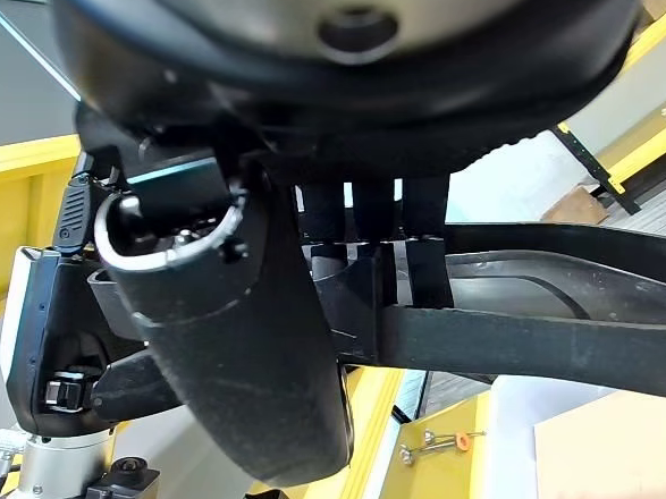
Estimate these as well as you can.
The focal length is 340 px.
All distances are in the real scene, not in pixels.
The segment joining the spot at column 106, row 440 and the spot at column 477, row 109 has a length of 27.5 centimeters.
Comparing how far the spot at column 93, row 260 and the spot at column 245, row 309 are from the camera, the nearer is the spot at column 245, row 309.
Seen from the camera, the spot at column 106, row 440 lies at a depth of 21.5 centimeters.
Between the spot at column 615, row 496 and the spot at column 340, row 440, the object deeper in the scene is the spot at column 615, row 496.
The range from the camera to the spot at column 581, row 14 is 4.6 centimeters.
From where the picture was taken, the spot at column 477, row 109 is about 5.4 centimeters away.
